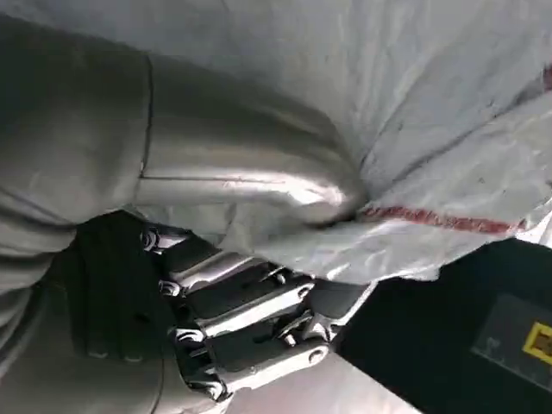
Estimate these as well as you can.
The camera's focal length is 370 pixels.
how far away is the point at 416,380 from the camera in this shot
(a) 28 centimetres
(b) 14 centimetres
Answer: a
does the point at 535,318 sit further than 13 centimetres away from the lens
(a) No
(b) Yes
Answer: b
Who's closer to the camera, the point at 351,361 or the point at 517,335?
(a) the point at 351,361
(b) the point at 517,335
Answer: b
